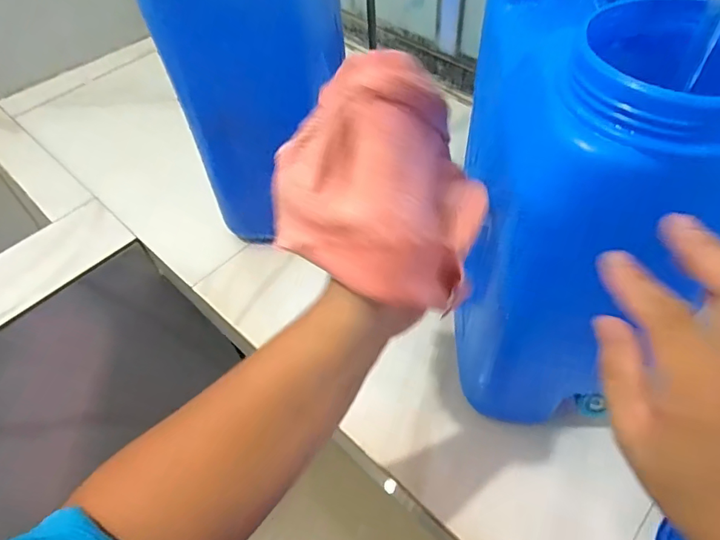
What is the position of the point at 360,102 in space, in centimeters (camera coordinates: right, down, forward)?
(0.0, -9.2, 26.5)

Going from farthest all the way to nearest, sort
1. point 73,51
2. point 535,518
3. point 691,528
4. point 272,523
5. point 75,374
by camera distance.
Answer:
point 272,523, point 73,51, point 75,374, point 535,518, point 691,528

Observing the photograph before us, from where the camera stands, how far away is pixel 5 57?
38.21 inches

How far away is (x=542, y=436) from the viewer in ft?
1.741

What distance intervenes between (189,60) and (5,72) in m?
0.738

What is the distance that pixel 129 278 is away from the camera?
78.6cm

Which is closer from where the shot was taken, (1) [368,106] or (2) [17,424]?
(1) [368,106]

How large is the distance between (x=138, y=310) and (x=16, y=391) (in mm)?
199

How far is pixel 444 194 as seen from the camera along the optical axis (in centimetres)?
31.8

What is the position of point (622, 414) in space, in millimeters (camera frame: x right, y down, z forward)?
(135, 75, 245)

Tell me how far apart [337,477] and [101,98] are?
1.263 metres

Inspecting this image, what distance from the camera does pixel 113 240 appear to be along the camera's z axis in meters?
0.748

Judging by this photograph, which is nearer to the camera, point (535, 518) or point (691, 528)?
point (691, 528)

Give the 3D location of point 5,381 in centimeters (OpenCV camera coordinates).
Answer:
(-49.7, 15.6, 69.7)

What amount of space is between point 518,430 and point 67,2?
3.747ft

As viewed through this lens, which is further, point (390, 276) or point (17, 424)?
point (17, 424)

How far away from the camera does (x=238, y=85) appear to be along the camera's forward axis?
1.737 feet

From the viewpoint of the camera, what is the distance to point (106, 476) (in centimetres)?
29.8

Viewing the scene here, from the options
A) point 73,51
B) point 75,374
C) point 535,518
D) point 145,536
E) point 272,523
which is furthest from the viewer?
point 272,523

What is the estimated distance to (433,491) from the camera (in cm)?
51.2

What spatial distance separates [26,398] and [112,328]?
148 millimetres

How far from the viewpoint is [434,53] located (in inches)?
36.05

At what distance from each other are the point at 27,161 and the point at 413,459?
38.86 inches
